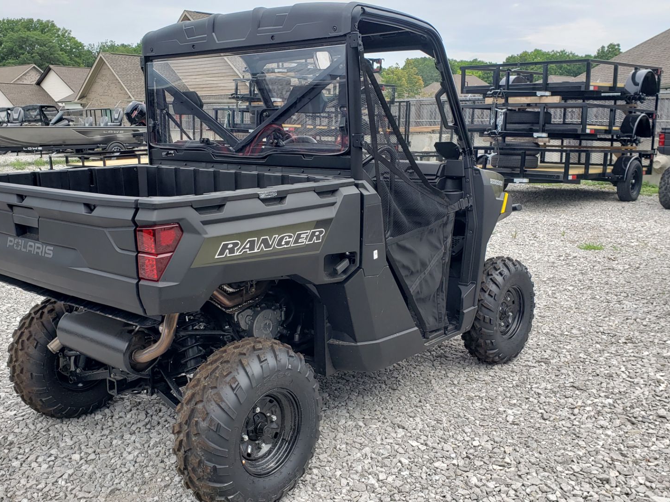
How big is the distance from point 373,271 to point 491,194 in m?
1.32

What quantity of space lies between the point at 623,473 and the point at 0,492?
2981 mm

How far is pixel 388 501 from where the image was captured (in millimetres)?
2976

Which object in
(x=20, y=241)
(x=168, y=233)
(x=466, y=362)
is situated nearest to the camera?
(x=168, y=233)

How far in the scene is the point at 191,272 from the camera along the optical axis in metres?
2.49

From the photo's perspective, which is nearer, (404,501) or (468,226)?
(404,501)

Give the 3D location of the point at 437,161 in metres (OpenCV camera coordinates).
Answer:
(0.64, -0.56, 4.09)

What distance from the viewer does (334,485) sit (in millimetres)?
3114

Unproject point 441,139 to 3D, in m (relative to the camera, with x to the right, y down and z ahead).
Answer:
(0.66, -0.69, 4.05)

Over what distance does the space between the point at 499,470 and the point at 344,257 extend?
130 cm

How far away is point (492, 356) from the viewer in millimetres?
4443

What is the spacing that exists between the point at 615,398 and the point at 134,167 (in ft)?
10.8

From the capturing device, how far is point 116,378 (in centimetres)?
334

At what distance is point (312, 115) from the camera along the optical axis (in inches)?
131

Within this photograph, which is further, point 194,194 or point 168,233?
point 194,194

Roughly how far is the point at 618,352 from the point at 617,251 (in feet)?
12.8

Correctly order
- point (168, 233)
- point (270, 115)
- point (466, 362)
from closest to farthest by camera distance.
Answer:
point (168, 233), point (270, 115), point (466, 362)

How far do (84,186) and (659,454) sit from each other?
3.48 metres

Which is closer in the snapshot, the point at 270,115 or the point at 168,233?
the point at 168,233

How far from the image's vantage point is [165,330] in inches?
109

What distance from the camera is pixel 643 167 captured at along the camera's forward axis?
1409 centimetres

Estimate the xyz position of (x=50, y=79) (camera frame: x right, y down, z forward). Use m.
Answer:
(-21.43, -12.97, 48.83)

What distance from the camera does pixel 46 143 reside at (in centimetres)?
1911
